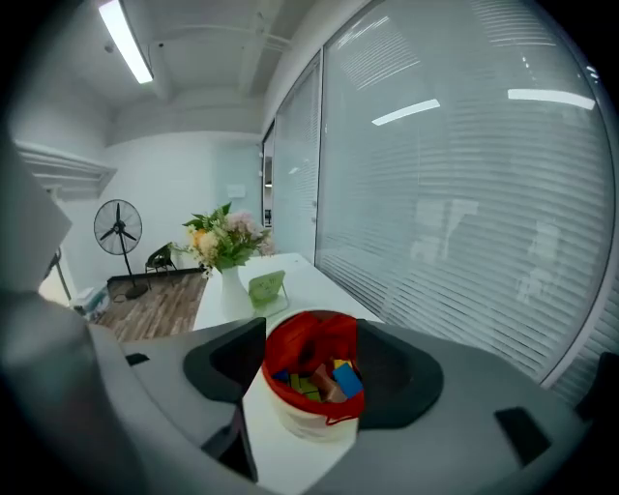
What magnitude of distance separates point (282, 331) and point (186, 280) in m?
2.801

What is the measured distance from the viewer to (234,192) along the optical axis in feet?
7.226

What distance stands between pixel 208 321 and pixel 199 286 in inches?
81.97

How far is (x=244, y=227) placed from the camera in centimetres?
34.3

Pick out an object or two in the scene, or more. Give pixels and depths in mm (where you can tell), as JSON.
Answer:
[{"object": "container", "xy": [312, 407]}, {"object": "small green card stand", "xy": [267, 287], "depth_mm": 483}, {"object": "blue block", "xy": [347, 378]}]

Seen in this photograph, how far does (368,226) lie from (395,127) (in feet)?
1.225

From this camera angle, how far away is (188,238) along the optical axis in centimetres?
31.4

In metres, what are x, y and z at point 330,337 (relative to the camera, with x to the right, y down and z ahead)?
(0.033, 0.155, 0.227)

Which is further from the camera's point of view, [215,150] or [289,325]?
[215,150]

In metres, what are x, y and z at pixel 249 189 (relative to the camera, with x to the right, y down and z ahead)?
(-1.060, -0.987, 2.286)

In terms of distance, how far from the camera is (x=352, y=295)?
0.646 meters

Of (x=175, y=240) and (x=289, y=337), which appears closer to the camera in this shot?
(x=289, y=337)

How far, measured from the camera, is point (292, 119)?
1056mm

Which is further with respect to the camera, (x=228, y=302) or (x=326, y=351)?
(x=228, y=302)

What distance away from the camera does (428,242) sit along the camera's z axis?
34.7 centimetres

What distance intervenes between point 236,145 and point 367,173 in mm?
2531

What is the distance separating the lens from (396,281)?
1.475 feet

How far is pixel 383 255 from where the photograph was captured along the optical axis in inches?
19.34
